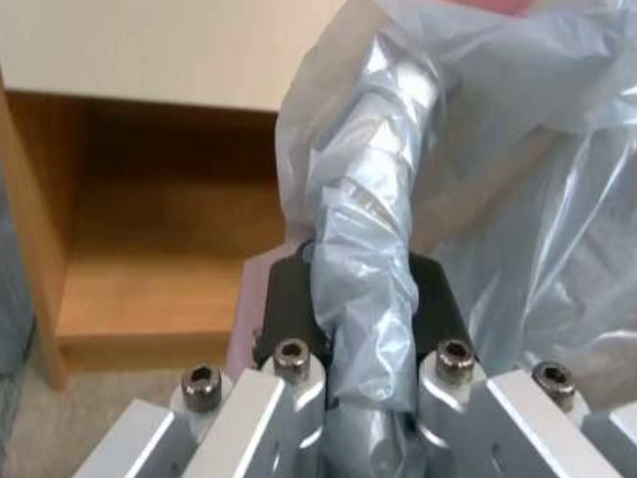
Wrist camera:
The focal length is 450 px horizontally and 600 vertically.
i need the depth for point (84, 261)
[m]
Looks like 0.481 m.

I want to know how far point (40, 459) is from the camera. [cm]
Approximately 42.5 cm.

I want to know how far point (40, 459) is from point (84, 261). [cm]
Estimated: 15.2 cm.

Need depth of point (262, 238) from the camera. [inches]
Around 22.4 in.

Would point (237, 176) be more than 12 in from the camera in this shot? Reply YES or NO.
YES

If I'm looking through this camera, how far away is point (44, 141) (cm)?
Depth: 38.5 cm.

